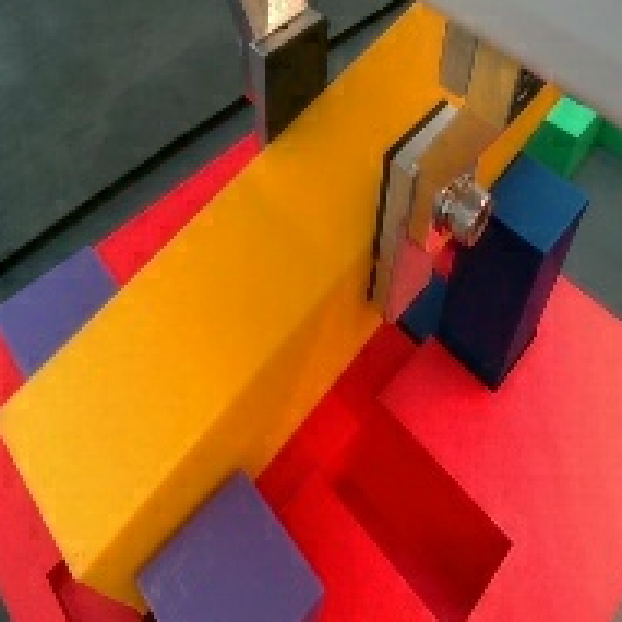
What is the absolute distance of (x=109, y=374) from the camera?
0.349 feet

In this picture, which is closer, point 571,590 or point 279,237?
point 279,237

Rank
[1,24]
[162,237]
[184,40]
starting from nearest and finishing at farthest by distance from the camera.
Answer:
[162,237]
[1,24]
[184,40]

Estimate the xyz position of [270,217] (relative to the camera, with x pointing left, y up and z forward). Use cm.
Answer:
(1.0, 1.7, 12.6)

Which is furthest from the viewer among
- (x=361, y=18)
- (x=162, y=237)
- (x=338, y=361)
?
(x=361, y=18)

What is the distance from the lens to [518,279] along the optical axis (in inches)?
6.75

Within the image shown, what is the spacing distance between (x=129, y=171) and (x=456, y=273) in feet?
0.836

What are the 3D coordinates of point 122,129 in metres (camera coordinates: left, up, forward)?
(0.126, 0.091, 0.345)

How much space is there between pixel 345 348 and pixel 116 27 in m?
0.285

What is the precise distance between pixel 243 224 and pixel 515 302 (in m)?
0.101

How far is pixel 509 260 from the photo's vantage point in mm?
171

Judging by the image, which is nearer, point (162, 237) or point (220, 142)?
point (162, 237)

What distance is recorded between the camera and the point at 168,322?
0.367ft

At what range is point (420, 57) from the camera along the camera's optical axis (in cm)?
15.4

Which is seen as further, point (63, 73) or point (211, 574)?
point (63, 73)

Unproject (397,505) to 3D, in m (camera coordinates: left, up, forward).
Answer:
(-0.037, -0.063, 0.219)

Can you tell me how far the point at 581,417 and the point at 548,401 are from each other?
1.2cm

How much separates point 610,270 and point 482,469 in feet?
0.599

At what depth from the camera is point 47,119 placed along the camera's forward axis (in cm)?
32.1

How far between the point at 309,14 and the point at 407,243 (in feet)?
0.176

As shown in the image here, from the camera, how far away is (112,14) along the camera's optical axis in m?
0.342

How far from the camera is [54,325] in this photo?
0.134 m

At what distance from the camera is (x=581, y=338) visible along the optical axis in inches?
8.45
